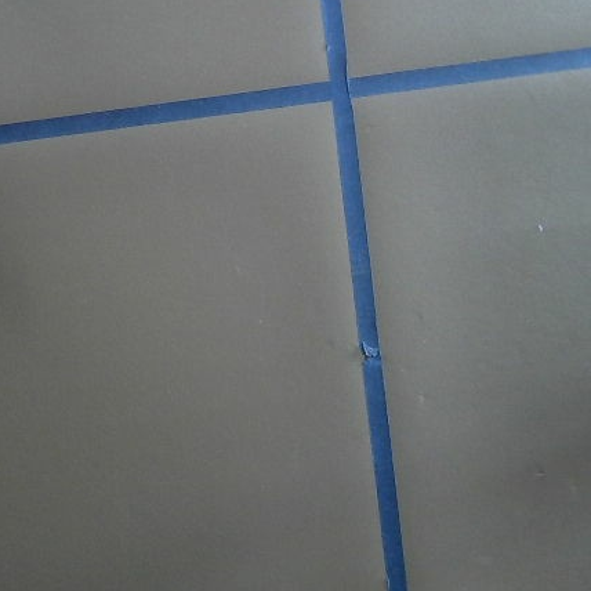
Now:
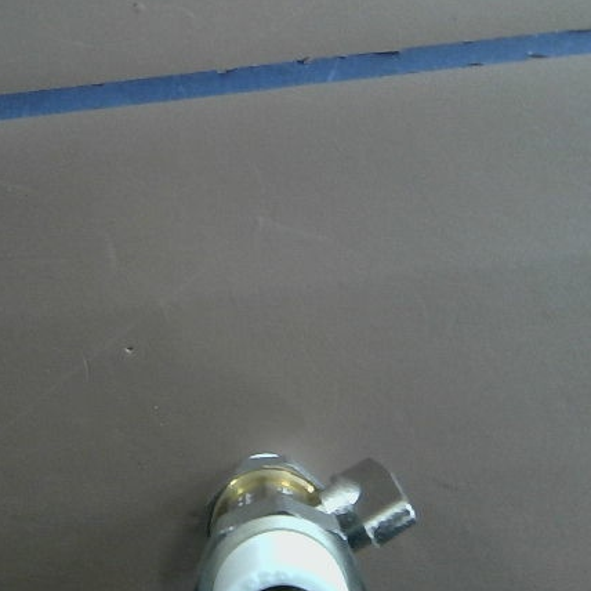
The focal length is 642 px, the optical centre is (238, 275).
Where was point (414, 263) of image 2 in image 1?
out of view
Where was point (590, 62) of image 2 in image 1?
out of view
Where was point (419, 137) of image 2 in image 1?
out of view
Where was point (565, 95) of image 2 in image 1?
out of view
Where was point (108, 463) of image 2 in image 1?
out of view
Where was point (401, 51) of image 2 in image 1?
out of view
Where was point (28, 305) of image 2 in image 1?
out of view
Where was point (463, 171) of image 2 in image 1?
out of view
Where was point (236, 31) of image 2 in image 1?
out of view
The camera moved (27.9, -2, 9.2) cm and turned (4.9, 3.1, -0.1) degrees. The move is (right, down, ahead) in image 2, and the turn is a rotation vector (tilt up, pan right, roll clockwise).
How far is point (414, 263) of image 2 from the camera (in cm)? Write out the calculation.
Match in image 1: out of view, so can't triangulate
Estimated depth ~ 24.0 cm
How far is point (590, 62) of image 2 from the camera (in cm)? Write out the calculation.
Match in image 1: out of view, so can't triangulate
Estimated depth ~ 24.4 cm
